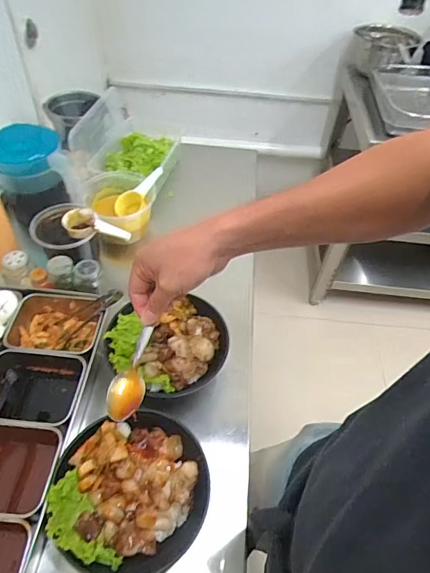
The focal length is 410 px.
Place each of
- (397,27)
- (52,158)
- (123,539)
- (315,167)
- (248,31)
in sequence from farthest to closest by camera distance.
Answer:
1. (315,167)
2. (397,27)
3. (248,31)
4. (52,158)
5. (123,539)

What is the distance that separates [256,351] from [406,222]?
54.60 inches

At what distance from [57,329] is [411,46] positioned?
1397 millimetres

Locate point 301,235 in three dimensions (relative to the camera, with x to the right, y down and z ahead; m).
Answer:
(0.089, -0.052, 0.417)

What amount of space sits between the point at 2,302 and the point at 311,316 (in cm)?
131.1

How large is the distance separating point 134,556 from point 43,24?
1.478m

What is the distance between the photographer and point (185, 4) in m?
1.155

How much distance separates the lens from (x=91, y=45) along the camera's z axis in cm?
137.2

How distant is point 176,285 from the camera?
410 mm

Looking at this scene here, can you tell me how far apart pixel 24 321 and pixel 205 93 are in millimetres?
1255

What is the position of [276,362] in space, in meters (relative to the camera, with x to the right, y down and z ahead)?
(0.267, 0.332, 1.774)

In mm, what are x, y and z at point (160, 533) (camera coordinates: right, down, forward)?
(-61, 280, 461)

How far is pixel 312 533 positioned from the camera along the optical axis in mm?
274

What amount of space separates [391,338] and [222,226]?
156.5cm

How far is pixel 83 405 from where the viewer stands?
604mm

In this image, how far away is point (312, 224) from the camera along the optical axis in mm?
408

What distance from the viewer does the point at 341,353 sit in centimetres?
177.9

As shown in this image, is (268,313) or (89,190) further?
(268,313)

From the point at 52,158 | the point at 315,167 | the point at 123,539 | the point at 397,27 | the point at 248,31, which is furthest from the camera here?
the point at 315,167

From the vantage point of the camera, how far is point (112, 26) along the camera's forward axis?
129.2 centimetres

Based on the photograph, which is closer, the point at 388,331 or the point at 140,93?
the point at 140,93

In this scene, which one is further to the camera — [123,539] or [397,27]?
[397,27]

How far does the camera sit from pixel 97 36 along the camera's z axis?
1.336 m
